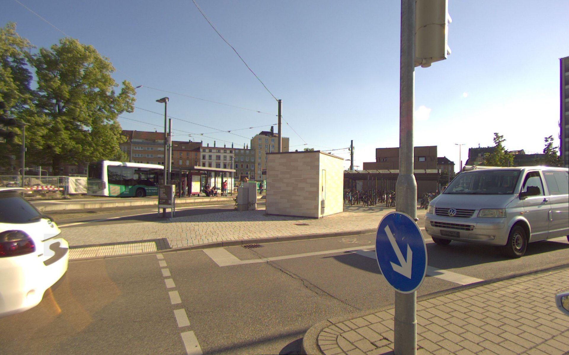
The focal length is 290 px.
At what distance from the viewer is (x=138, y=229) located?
862cm

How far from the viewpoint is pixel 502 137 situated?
79.6 feet

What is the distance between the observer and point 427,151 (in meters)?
44.9

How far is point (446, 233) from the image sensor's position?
7025 mm

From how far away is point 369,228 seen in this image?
9.70 metres

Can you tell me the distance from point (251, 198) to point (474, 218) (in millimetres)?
11108

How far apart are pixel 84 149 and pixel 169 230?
37.3 meters

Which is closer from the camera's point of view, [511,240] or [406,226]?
[511,240]

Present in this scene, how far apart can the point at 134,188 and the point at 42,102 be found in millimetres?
29242

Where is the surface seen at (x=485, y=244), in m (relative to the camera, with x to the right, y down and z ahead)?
(4.84, 1.51, 7.09)

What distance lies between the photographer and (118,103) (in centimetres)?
4331

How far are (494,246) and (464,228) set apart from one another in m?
1.14

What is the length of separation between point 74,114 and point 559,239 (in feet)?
153

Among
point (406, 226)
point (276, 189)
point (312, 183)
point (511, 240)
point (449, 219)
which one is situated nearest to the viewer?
point (511, 240)

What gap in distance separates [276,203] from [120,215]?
6.42m

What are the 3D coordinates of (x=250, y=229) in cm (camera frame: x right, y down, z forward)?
(-111, 146, 892)

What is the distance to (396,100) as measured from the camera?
233 centimetres

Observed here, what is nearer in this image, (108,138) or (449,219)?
(449,219)

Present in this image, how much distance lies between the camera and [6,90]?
34.4 m

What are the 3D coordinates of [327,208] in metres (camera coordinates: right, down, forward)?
(2.00, 1.35, 14.15)

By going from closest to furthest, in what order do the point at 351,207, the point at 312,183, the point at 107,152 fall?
the point at 312,183 < the point at 351,207 < the point at 107,152

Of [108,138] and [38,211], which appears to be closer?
[38,211]

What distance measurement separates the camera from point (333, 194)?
14850mm
